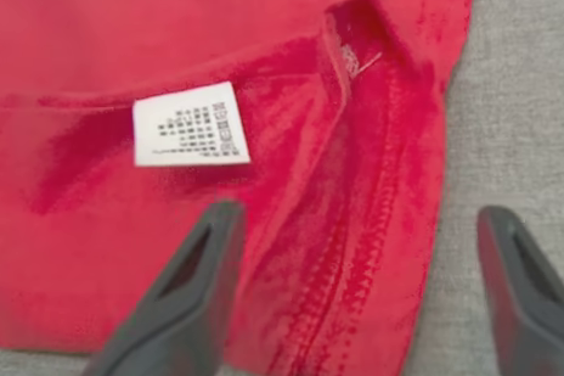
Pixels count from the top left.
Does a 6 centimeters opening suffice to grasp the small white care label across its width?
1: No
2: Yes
2
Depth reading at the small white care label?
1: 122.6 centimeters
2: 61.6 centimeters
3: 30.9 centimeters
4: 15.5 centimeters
4
